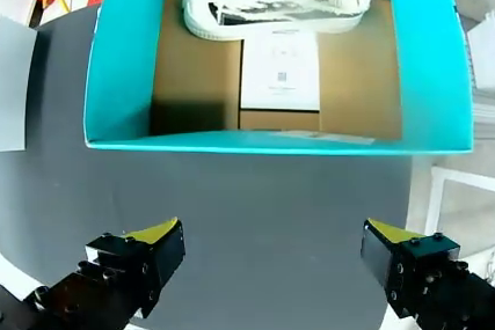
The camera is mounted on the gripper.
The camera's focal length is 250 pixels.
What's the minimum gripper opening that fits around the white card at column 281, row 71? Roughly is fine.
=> 11 centimetres
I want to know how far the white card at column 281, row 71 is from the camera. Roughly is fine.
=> 35 centimetres
